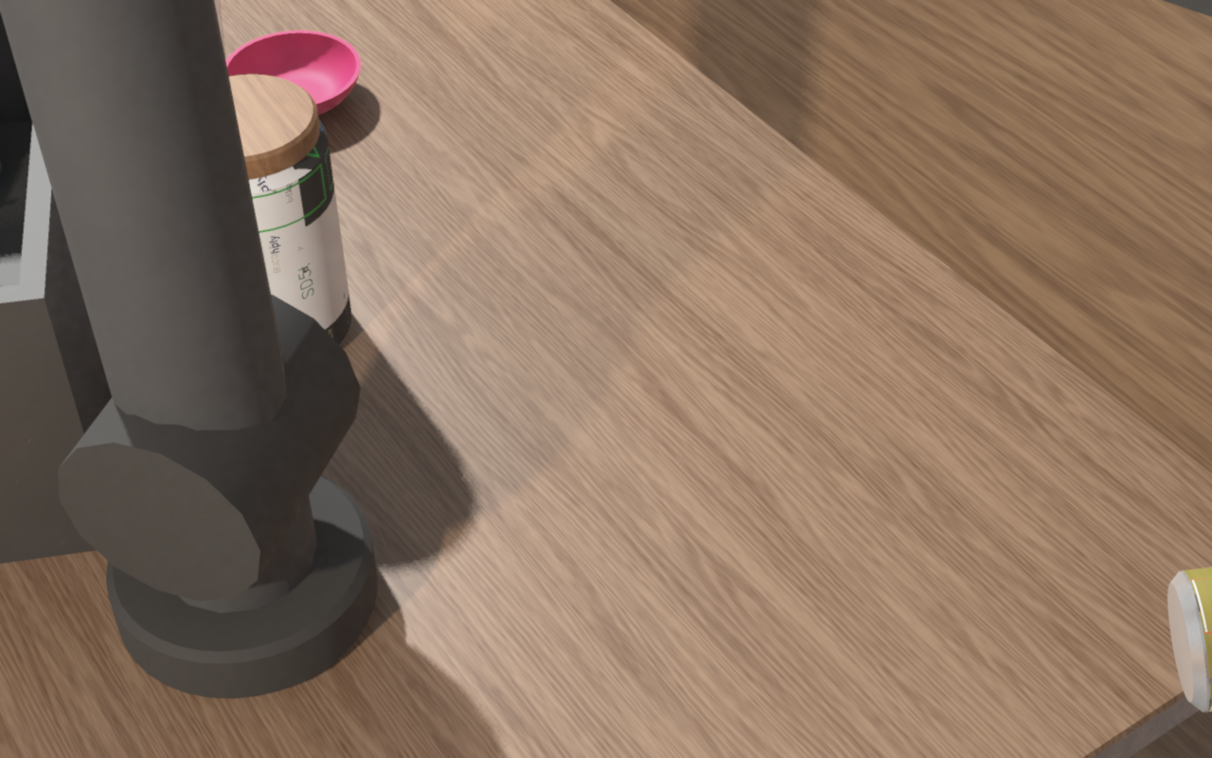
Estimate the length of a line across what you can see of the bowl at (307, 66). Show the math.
Actual size ≈ 8.0 cm
Opposite edges: (249, 41), (352, 86)
Size in the image = sqrt((352 - 249)^2 + (86 - 41)^2) = 112 px
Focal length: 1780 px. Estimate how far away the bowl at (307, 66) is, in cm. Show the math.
Depth = focal length * actual size / size in the image = 1780 * 8.0 / 112 = 127.1 cm
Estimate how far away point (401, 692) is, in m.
0.848
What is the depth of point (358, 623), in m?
0.862
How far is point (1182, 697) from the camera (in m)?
0.846
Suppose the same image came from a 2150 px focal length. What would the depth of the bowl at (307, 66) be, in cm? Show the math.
Depth = focal length * actual size / size in the image = 2150 * 8.0 / 112 = 153.6 cm
